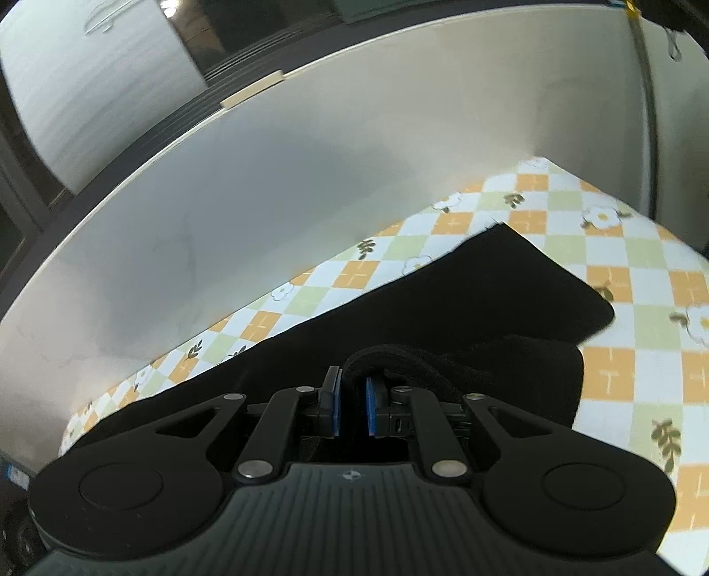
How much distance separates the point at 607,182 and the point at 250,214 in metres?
0.751

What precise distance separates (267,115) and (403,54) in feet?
0.664

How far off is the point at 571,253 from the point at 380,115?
0.305m

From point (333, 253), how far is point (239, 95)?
273 mm

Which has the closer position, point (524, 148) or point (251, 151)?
point (251, 151)

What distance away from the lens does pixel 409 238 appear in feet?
1.523

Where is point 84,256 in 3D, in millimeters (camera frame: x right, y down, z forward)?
(-435, -49, 401)

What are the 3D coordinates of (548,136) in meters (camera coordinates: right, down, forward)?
(0.357, -0.275, 0.479)

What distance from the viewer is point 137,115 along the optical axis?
1.356 feet

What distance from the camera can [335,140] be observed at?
1.366ft

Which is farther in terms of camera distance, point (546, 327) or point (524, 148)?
point (524, 148)

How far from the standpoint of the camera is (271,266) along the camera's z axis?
496 millimetres

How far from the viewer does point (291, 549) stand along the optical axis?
3.5 centimetres

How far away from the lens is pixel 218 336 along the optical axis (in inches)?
19.10

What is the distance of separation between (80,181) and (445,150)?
643mm

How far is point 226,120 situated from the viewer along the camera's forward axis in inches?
14.43

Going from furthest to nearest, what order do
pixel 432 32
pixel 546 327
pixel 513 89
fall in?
pixel 513 89 → pixel 432 32 → pixel 546 327

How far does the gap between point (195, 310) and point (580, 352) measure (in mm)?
529

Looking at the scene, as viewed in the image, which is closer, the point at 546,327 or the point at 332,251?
the point at 546,327

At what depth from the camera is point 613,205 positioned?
0.338 meters

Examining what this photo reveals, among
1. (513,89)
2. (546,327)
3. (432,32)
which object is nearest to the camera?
(546,327)

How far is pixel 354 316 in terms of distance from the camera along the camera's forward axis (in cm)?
38.1

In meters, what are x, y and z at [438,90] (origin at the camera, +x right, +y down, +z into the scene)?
(0.122, -0.284, 0.404)
